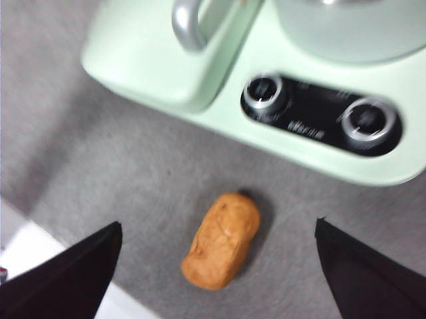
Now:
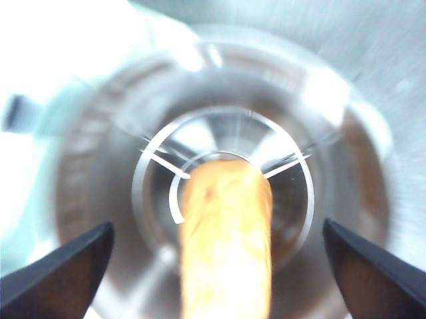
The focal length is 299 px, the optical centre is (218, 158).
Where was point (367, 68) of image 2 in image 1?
out of view
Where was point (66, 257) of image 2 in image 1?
on the gripper
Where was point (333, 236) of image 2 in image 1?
on the gripper
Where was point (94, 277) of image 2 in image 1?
on the gripper
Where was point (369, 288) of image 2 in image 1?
on the gripper
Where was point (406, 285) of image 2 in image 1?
on the gripper
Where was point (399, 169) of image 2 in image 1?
out of view
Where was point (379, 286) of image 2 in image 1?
on the gripper
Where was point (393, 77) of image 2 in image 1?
out of view
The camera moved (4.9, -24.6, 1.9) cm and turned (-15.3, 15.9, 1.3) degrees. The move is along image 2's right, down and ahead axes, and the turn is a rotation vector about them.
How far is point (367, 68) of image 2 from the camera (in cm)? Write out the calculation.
Same point in image 1: out of view, so can't triangulate
Estimated depth ~ 25.4 cm
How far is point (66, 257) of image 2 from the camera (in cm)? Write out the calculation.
Same point in image 1: it moves with the camera, so can't triangulate
Estimated depth ~ 9.1 cm
